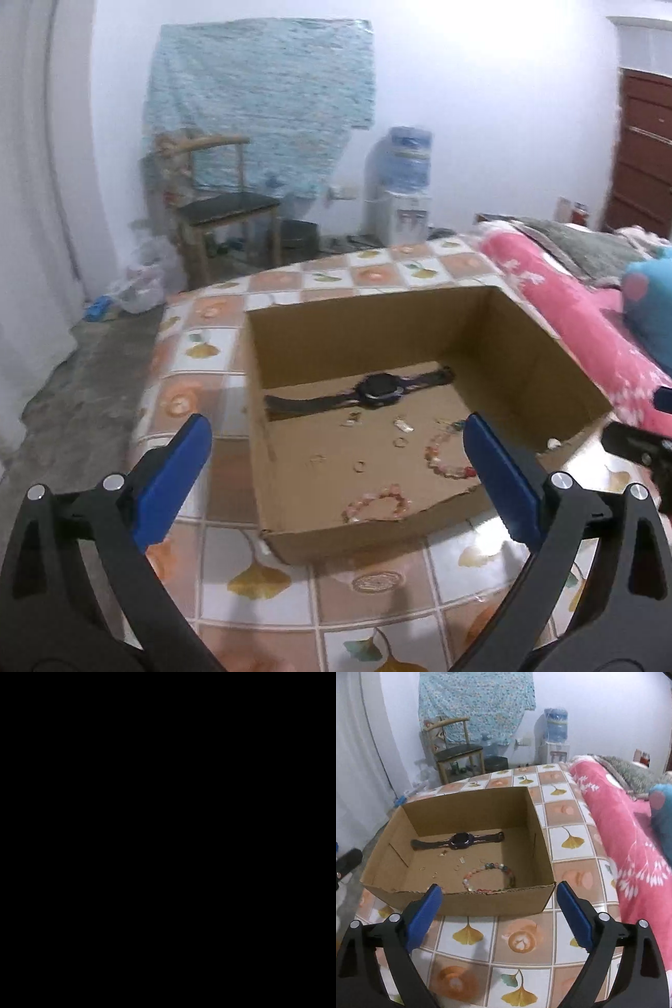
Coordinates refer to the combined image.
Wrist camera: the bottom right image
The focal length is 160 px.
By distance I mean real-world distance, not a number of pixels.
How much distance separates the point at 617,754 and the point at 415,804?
2.311 metres

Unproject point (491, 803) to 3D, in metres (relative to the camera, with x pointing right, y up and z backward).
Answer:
(-0.027, 0.078, -0.334)

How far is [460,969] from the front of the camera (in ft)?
0.599

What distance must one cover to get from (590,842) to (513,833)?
0.178 m

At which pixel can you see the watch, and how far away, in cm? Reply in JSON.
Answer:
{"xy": [458, 841], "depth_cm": 34.7}

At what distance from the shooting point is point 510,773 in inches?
23.42

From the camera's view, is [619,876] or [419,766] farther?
[419,766]

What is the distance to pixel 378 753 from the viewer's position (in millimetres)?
1078

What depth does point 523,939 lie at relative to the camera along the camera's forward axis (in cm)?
21.5

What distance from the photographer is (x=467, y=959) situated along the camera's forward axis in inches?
7.68

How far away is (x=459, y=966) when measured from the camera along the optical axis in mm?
186

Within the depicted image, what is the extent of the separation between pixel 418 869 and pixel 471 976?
250mm

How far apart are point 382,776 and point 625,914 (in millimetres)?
1963

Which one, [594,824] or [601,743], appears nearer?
[594,824]

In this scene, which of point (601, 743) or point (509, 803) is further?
point (601, 743)

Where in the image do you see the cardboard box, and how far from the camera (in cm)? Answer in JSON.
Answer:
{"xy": [378, 863], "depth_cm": 22.4}

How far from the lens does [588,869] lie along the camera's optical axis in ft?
0.888

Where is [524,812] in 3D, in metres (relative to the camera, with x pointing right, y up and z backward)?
(0.046, 0.060, -0.352)

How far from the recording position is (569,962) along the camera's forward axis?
17.5 cm
